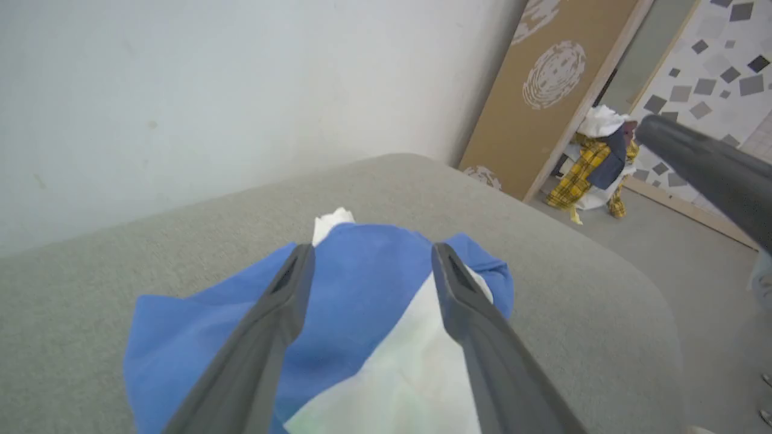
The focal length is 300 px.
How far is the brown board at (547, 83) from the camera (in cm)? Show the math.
Real size: about 25.7 cm
Edge pixels: (504, 61), (582, 102)
Size in pixels = sqrt((582 - 504)^2 + (102 - 61)^2) = 88 px
Distance from the camera = focal length * real size / size in pixels = 300 * 25.7 / 88 = 87.6 cm
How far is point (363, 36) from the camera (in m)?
0.514
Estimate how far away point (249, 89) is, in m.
0.428
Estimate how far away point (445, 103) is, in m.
0.812
